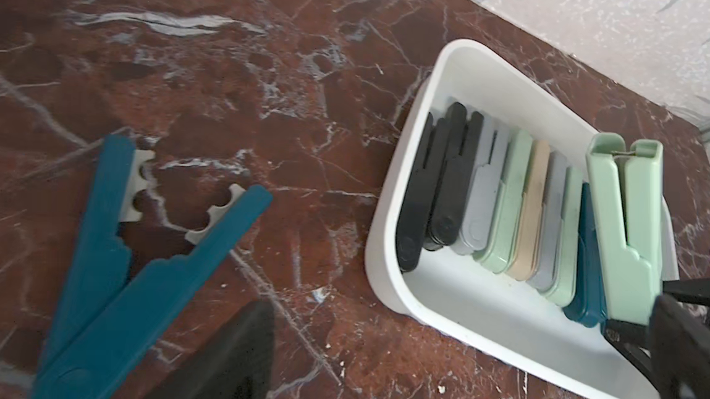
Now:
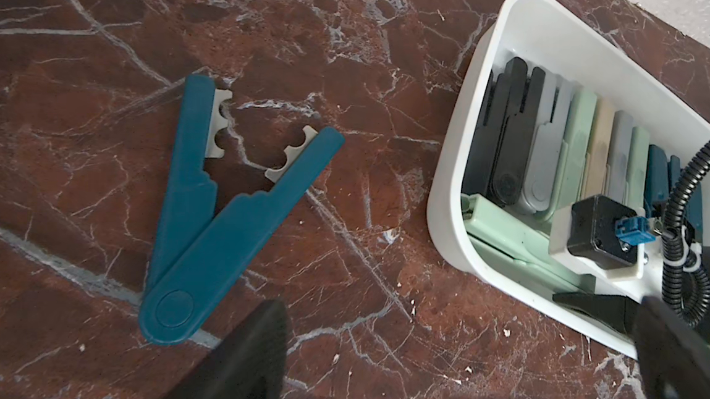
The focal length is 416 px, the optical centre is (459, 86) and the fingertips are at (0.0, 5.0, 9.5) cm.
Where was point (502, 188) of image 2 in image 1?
[440, 229]
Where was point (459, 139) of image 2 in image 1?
[396, 181]
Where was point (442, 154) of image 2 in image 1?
[379, 204]
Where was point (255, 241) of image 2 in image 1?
[170, 308]
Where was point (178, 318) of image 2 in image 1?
out of view
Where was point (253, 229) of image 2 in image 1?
[168, 295]
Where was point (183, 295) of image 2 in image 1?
[84, 373]
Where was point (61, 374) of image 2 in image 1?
out of view
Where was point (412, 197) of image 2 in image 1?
[345, 253]
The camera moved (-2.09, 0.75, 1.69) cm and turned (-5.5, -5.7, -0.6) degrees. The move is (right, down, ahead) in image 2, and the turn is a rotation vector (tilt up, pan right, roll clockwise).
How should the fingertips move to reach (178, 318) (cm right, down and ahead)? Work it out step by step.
In image 1: out of view, so can't triangulate
Depth: about 21.2 cm
Right of the camera: about -14.4 cm
Down from the camera: about 11.1 cm
Offset = (right, down, depth) - fingertips = (-14.4, 11.1, 21.2) - (0.0, 5.0, 9.5) = (-14.4, 6.1, 11.7) cm
Between the fingers? no
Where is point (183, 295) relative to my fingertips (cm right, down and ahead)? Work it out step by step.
In image 1: (84, 373)
Lens distortion: small, but non-square pixels can throw off triangulation
Depth: about 21.6 cm
Right of the camera: about -14.4 cm
Down from the camera: about 10.2 cm
Offset = (right, down, depth) - fingertips = (-14.4, 10.2, 21.6) - (0.0, 5.0, 9.5) = (-14.4, 5.2, 12.1) cm
Between the fingers? no
